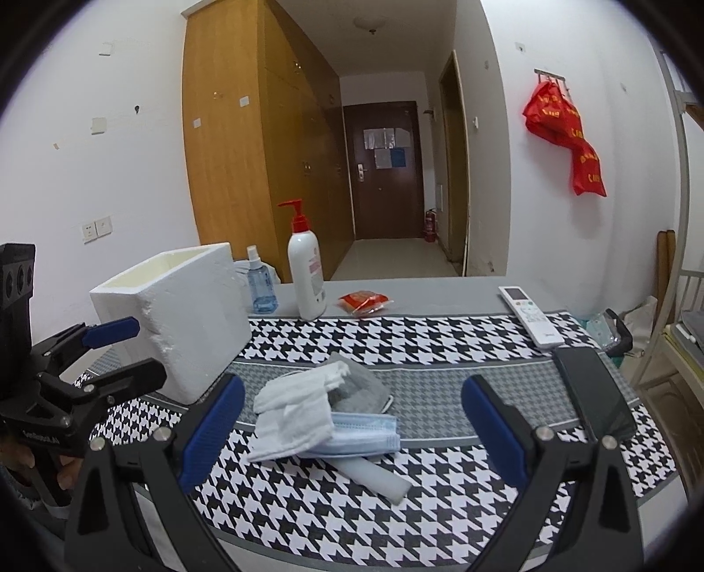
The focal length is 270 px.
Question: How much farther from the camera is the spot at pixel (434,98) than the spot at pixel (553,280), in m? Return JSON.
Answer: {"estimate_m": 1.28}

Question: Say the depth of the spot at pixel (376,389). Answer in m. Return JSON.
Answer: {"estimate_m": 0.27}

Question: The spot at pixel (202,141) and the spot at pixel (478,253): which one is nearer to the camera? Return JSON.
Answer: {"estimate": "spot at pixel (202,141)"}

Question: How far does the spot at pixel (376,389) sit from the spot at pixel (202,141), in m? Return JSON.
Answer: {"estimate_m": 1.74}

Question: Which is more close to camera, the spot at pixel (409,185) or the spot at pixel (521,285)? Return JSON.
Answer: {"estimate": "spot at pixel (521,285)"}

Question: How far is it from the spot at pixel (553,280) over to the spot at pixel (478,253), in m? Return JSON.
Answer: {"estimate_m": 0.65}

Question: Say how far the spot at pixel (521,285) is from the spot at pixel (409,185). Answer in m. Return JSON.
Answer: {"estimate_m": 3.45}

